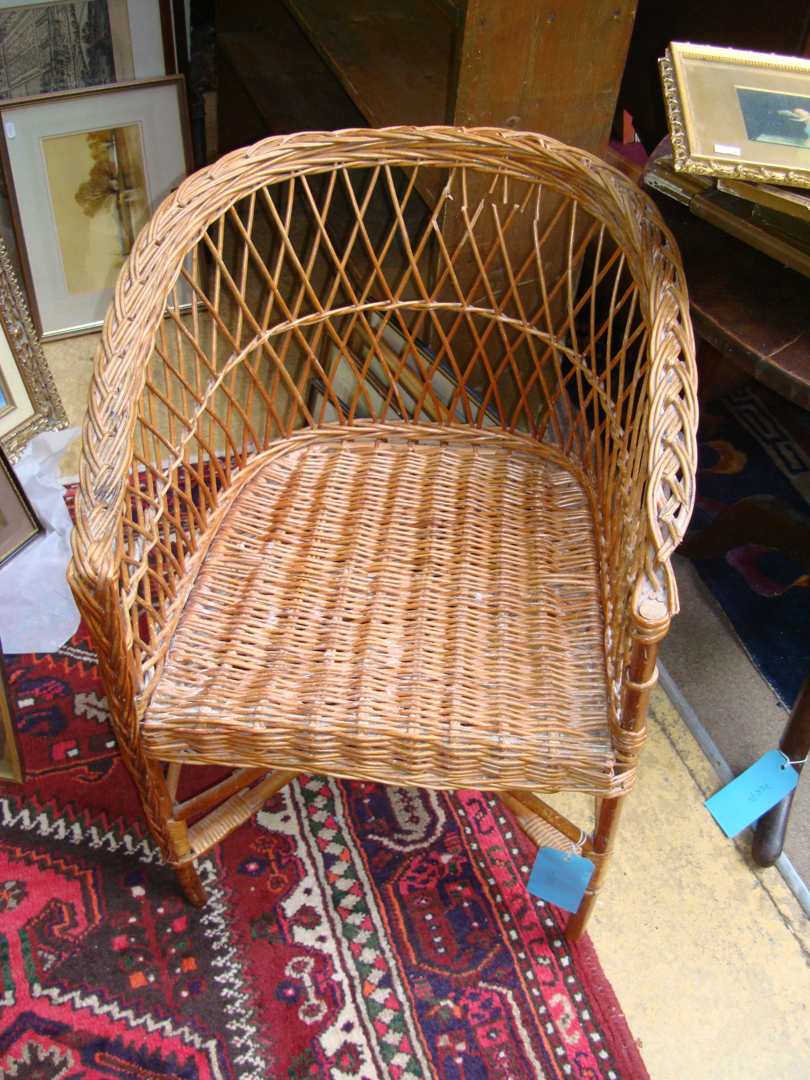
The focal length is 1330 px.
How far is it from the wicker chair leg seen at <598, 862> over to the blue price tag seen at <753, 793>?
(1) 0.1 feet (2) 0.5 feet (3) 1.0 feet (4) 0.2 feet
3
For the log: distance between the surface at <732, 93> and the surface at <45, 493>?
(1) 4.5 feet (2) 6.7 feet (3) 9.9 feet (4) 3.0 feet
4
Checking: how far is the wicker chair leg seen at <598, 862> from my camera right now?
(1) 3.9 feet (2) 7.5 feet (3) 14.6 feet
1
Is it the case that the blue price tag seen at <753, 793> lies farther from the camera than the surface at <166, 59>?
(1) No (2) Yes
1
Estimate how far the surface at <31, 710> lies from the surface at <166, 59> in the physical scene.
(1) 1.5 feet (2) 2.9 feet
2
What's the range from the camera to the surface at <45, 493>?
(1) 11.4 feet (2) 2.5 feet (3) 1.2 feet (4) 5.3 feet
4
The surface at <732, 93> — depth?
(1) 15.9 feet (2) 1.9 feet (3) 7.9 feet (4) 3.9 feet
4
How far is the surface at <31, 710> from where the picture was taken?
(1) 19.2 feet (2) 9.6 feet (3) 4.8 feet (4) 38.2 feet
3
